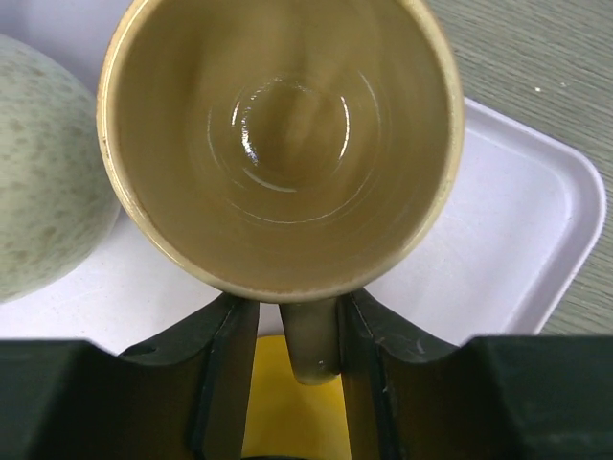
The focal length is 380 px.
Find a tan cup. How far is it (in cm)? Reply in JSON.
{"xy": [282, 136], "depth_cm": 13.1}
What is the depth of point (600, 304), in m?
0.20
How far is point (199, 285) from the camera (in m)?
0.19
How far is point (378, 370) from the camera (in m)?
0.07
